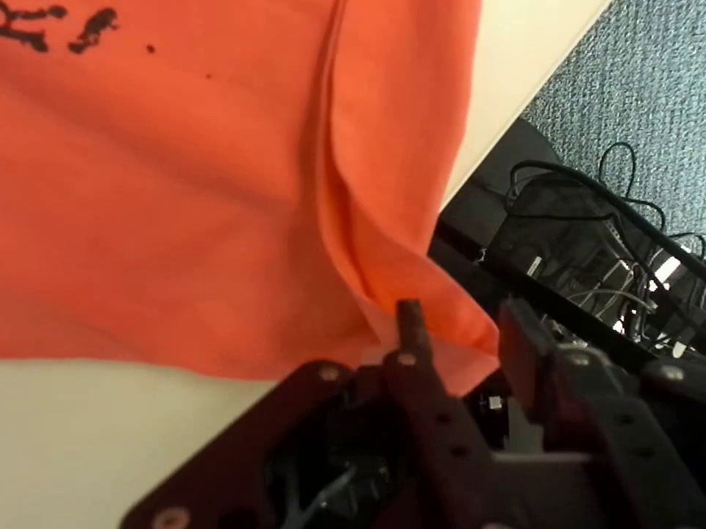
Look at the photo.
Distance of the surface at x=56, y=123 from the lens, in inches? Answer: 7.0
As seen in the photo, which lies farther from the camera: the surface at x=557, y=463 or the surface at x=346, y=102? Answer: surface at x=346, y=102
Camera distance of the surface at x=656, y=189, in inches? Answer: 43.7
